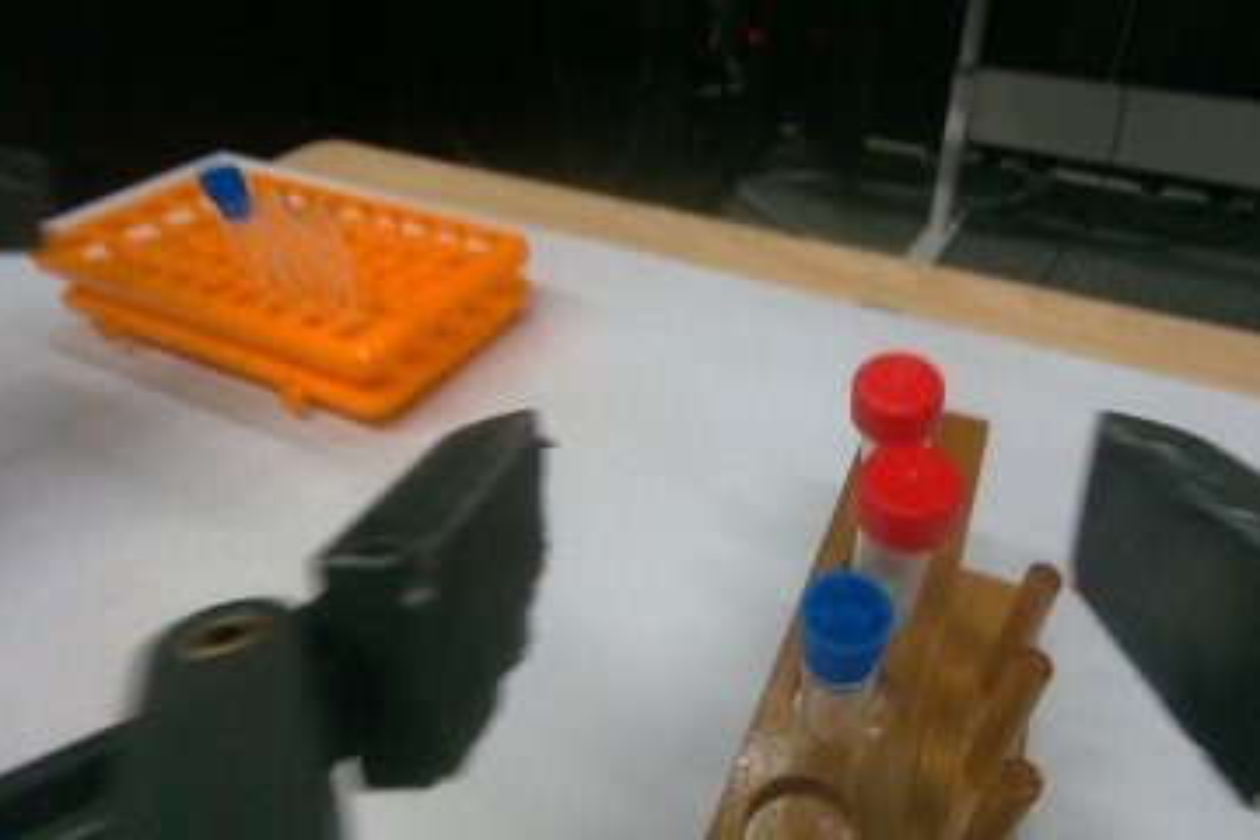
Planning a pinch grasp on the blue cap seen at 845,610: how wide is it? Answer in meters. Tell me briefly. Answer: Approximately 0.015 metres.
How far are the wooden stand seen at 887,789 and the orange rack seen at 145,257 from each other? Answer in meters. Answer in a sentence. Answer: The distance is about 0.449 metres.
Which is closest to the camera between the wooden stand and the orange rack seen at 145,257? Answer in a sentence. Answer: The wooden stand is nearer the lens.
